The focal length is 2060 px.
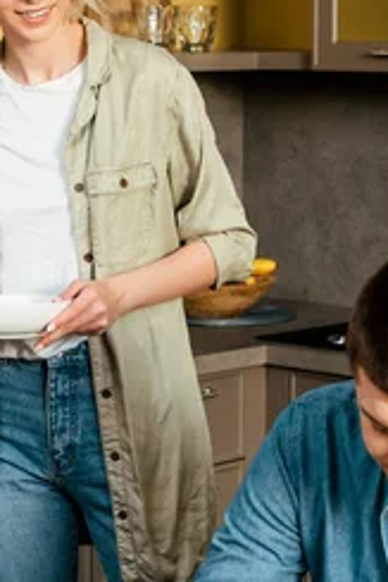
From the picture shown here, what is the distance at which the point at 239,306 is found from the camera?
14.6ft

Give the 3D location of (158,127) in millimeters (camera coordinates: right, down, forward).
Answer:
(-54, -245, 3081)

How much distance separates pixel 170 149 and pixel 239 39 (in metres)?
1.89

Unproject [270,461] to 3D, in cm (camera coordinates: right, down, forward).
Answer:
(8, 19, 226)

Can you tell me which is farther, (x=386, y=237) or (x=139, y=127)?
(x=386, y=237)

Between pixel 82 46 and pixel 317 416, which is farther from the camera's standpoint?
pixel 82 46

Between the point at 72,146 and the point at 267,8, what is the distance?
1.97m

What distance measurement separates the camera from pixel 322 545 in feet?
7.34

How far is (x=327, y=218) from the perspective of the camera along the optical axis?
483 cm

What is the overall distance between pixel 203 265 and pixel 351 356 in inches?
39.9

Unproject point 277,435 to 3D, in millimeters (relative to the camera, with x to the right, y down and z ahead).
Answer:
(92, 159, 2266)

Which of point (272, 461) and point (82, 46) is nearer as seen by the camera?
point (272, 461)

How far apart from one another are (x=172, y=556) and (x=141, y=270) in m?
0.44

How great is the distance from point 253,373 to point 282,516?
1.91 m

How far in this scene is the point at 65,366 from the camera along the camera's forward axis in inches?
118

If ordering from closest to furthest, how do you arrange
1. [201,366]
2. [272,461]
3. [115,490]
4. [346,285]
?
[272,461], [115,490], [201,366], [346,285]

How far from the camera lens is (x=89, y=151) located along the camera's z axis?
3.00 metres

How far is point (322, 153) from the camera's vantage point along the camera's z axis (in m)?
4.83

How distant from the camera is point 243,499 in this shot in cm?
227

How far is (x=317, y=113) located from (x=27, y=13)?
1966 millimetres

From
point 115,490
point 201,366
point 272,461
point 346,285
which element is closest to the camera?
point 272,461

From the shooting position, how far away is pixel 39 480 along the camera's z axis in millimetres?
3050

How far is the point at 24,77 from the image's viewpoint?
10.1 ft
